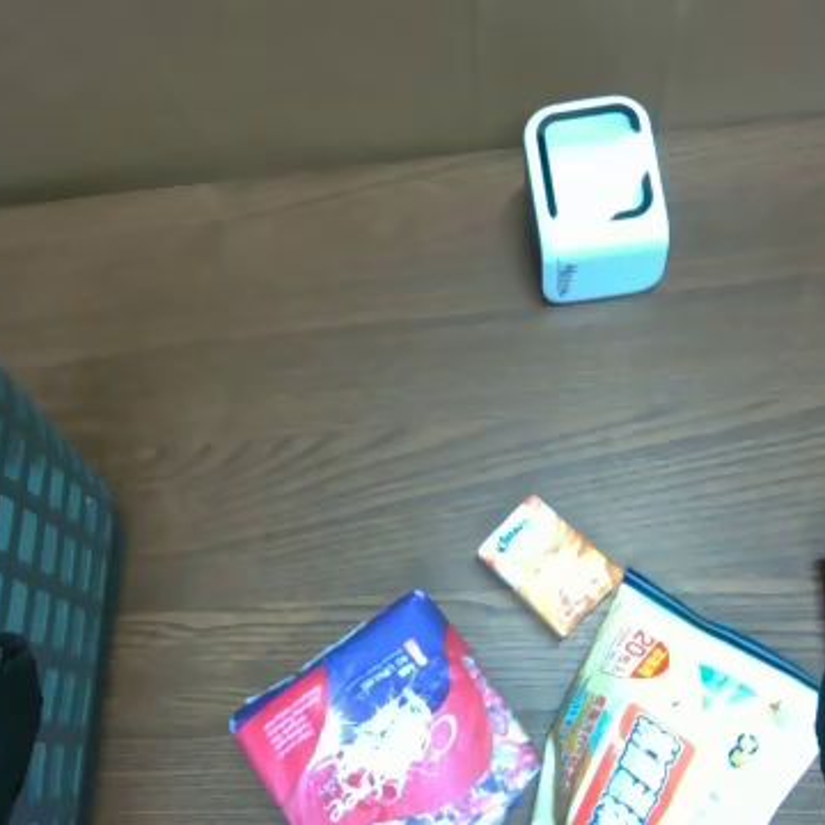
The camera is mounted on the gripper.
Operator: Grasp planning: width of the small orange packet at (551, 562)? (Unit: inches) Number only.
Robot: 2.9
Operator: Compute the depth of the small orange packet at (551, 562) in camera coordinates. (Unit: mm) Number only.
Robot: 458
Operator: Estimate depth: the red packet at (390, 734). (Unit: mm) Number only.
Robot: 399
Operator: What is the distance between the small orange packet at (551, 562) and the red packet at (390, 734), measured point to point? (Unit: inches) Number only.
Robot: 5.5
